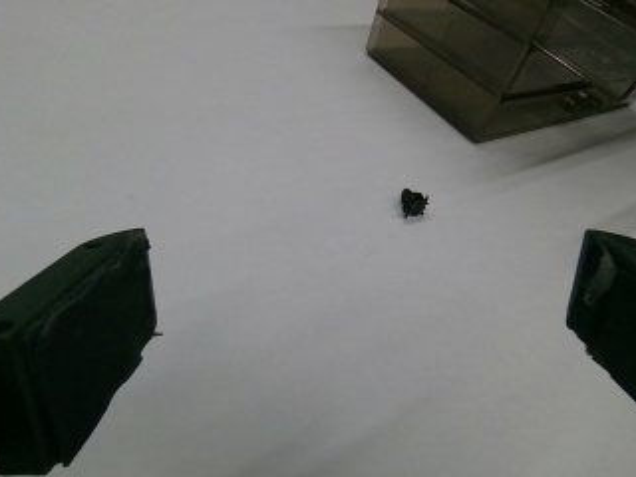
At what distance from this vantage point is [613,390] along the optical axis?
0.582 ft

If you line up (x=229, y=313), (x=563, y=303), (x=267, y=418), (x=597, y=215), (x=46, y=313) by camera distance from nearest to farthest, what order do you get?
(x=46, y=313) < (x=267, y=418) < (x=229, y=313) < (x=563, y=303) < (x=597, y=215)

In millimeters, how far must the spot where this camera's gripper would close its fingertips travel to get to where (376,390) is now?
65

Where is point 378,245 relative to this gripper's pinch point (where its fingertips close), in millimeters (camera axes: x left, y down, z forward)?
(-16, -4, 94)

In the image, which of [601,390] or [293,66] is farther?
[293,66]

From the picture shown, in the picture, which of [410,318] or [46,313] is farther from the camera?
[410,318]

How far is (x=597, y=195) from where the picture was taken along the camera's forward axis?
0.922ft

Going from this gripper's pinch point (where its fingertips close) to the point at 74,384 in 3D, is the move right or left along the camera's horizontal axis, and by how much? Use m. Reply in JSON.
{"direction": "left", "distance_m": 0.050}

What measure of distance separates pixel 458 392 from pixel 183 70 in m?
0.248

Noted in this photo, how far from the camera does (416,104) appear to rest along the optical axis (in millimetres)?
316

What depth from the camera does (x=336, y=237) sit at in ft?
0.672

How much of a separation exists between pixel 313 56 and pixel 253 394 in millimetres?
270

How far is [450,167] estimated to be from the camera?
0.266 metres

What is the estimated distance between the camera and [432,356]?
17.1 cm

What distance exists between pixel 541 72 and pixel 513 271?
0.143 m

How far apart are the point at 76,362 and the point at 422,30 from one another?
1.017 ft

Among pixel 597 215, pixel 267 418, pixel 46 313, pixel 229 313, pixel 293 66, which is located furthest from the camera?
pixel 293 66

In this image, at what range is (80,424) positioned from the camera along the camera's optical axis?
67 mm

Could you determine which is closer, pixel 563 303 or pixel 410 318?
pixel 410 318

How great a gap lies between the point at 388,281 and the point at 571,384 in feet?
0.284

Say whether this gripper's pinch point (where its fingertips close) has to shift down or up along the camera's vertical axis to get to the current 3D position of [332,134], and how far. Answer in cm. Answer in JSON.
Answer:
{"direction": "up", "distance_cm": 7.2}

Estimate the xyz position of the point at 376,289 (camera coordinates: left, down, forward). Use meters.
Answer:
(-0.026, 0.022, 0.189)

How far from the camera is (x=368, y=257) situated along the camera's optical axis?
0.200 m

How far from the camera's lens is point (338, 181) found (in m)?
0.234

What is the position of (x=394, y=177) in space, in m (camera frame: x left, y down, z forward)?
(-0.044, -0.035, 0.248)

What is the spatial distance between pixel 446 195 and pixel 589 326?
169mm

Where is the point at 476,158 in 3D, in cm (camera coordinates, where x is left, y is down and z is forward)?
(-10.4, -5.3, 28.1)
